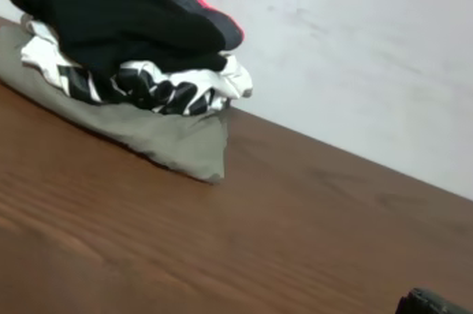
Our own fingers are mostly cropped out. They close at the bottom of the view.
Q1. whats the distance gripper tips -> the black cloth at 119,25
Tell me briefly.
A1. Estimated at 366 mm.

